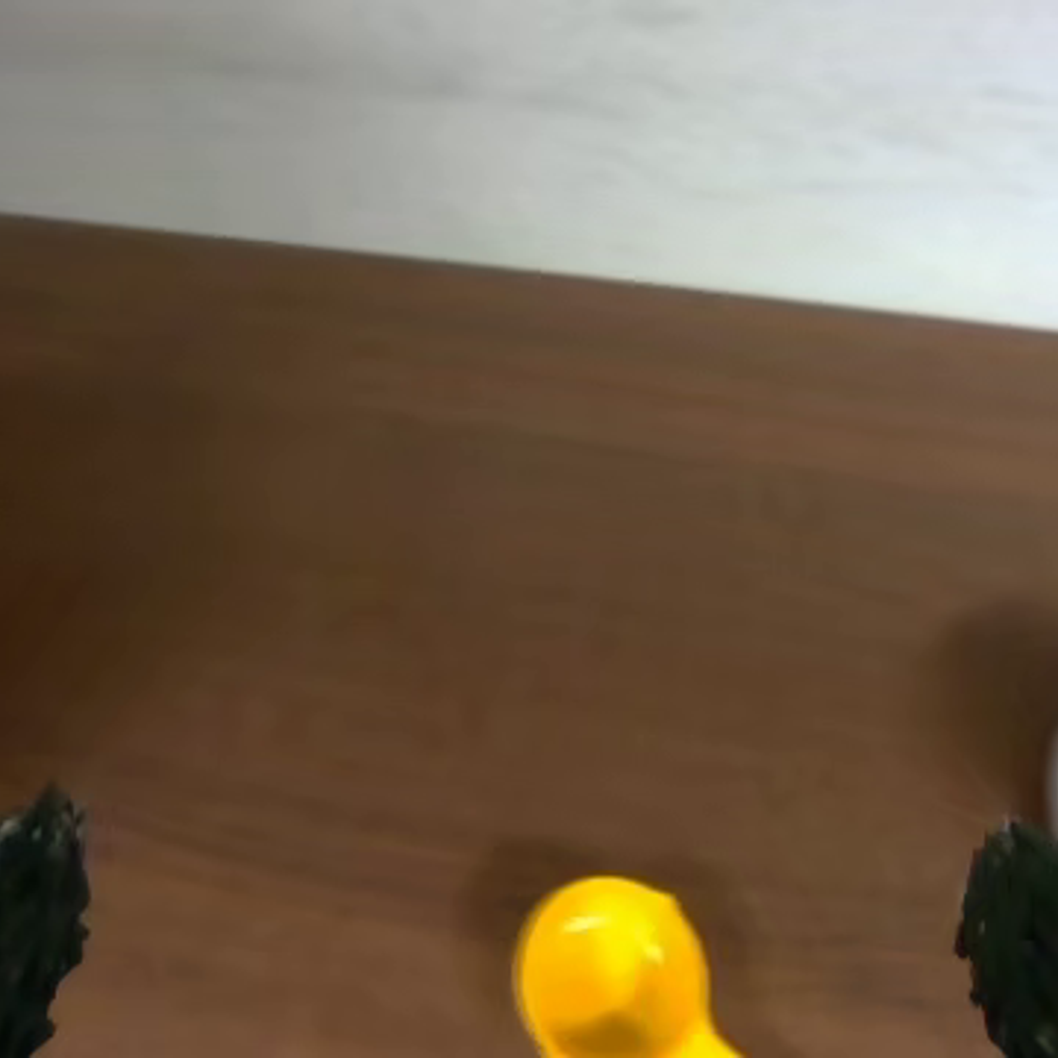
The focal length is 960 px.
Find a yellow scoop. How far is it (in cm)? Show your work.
Pixel: (609, 956)
Opposite edges: (515, 966), (703, 966)
Size in pixels = 703 - 515 = 188 px
Actual size ~ 6.6 cm
Distance from the camera = focal length * actual size / size in pixels = 960 * 6.6 / 188 = 33.7 cm
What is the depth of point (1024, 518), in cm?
50.2
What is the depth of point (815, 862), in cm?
38.5
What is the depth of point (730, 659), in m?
0.447
